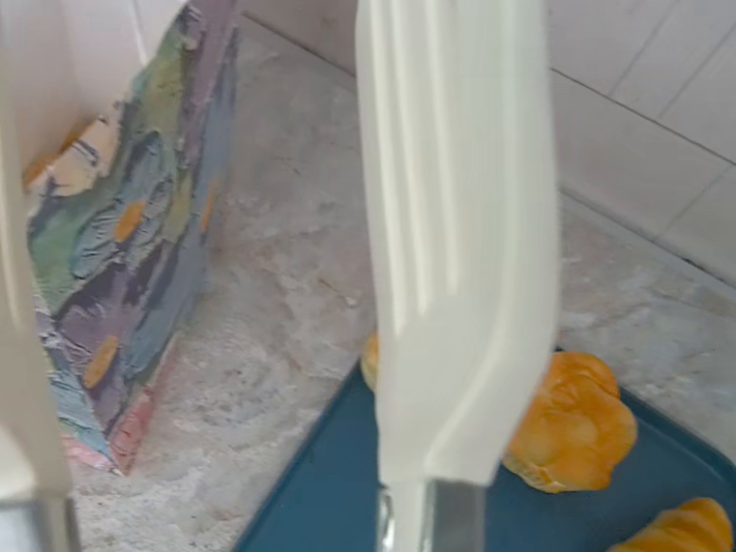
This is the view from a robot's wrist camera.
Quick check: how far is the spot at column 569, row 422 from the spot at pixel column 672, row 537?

It comes to 9.3cm.

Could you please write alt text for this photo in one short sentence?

Pale robot fingers above a marbled countertop with golden bread on a blue tray and a colourful floral bag or box nearby.

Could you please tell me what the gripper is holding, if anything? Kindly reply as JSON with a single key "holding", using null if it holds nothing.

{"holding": null}

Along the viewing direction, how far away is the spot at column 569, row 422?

Close to 43.1cm.

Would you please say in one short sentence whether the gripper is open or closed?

The gripper is open.

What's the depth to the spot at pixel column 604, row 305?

Roughly 55.0cm.

